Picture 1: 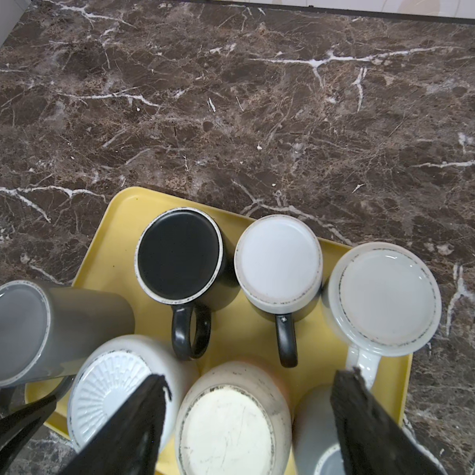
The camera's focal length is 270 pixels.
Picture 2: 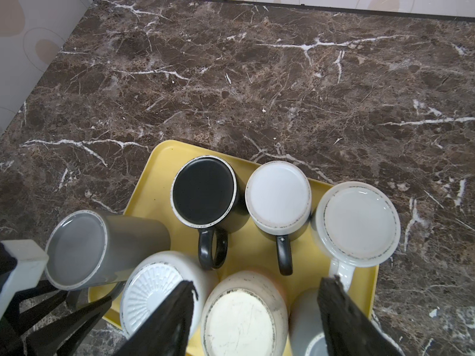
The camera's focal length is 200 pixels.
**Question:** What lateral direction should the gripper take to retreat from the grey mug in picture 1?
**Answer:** right

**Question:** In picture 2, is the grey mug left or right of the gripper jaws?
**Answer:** left

